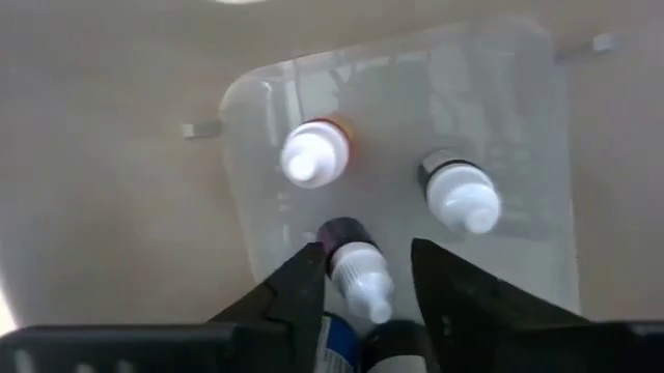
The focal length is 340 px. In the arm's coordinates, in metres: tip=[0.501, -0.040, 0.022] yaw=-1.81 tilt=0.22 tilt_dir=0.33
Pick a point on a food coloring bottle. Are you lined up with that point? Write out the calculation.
Food coloring bottle: pixel (358, 274)
Going straight down, the gripper lands at: (365, 248)
Error right in the image ≈ 0.000 m
Error up in the image ≈ 0.002 m
Image right, in the arm's axes = (cos(yaw), sin(yaw)) = (cos(-1.81), sin(-1.81)) = (-0.237, -0.972)
Image up, in the arm's axes = (-sin(yaw), cos(yaw)) = (0.972, -0.237)
Move = error right * image right + error up * image up = 0.000 * (-0.237, -0.972) + 0.002 * (0.972, -0.237) = (0.002, 0.000) m
Goal = tip + move = (0.501, -0.040) + (0.002, 0.000) = (0.503, -0.040) m
Length of the move = sqrt(0.002^2 + 0.000^2) = 0.002 m
Lined up (within 0.02 m)? 0.002 < 0.02, so yes
